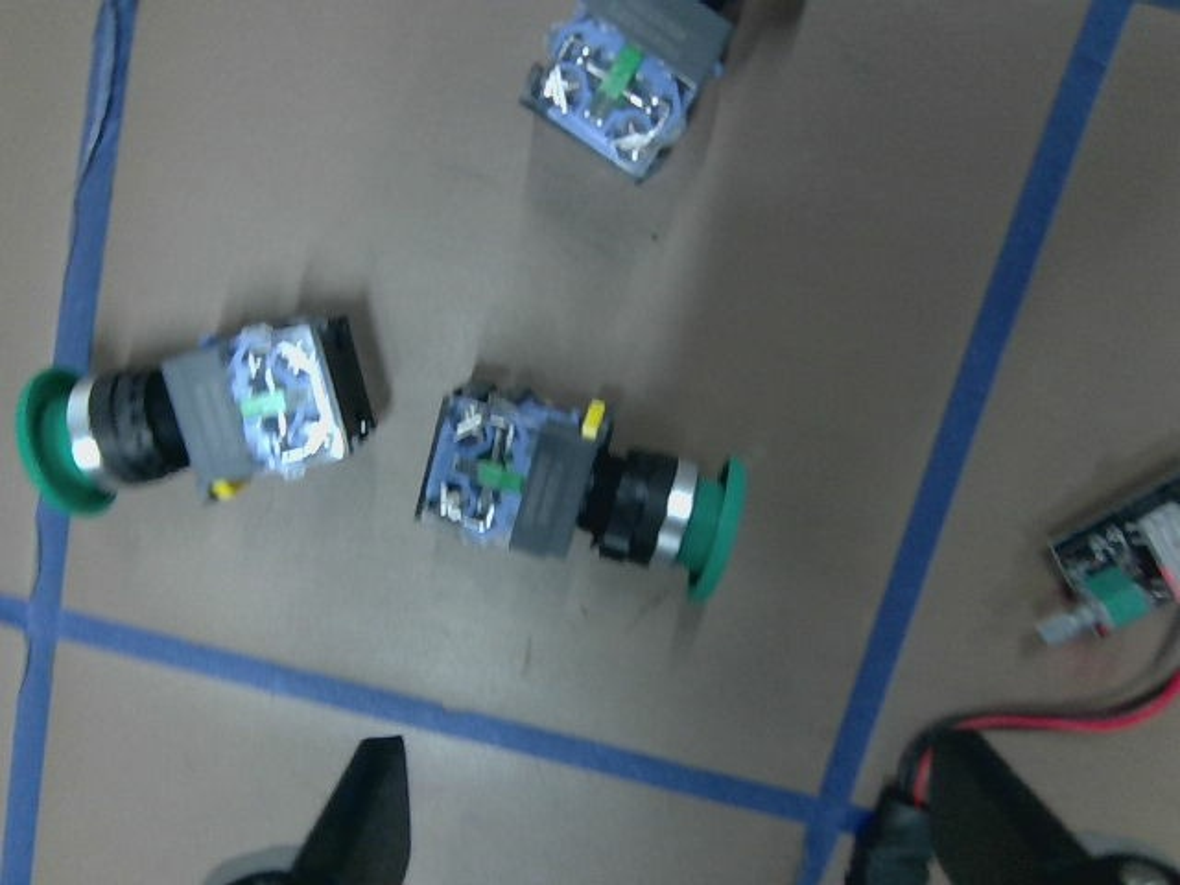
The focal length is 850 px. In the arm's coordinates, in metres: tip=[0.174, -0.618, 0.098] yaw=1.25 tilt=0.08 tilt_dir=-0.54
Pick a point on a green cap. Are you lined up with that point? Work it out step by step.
Green cap: at (43, 428)
Going straight down, the gripper lands at: (645, 587)
Offset right in the picture ≈ -0.149 m
Offset up in the picture ≈ 0.055 m
Picture right, in the arm's axes = (cos(yaw), sin(yaw)) = (cos(1.25), sin(1.25)) = (0.315, 0.949)
Picture up, in the arm's axes = (-sin(yaw), cos(yaw)) = (-0.949, 0.315)
Move = offset right × picture right + offset up × picture up = -0.149 × (0.315, 0.949) + 0.055 × (-0.949, 0.315) = (-0.099, -0.124) m
Goal = tip + move = (0.174, -0.618) + (-0.099, -0.124) = (0.075, -0.742) m
Length of the move = √((-0.099)² + (-0.124)²) = 0.159 m
Lined up (within 0.02 m)? 0.159 ≥ 0.02, so no
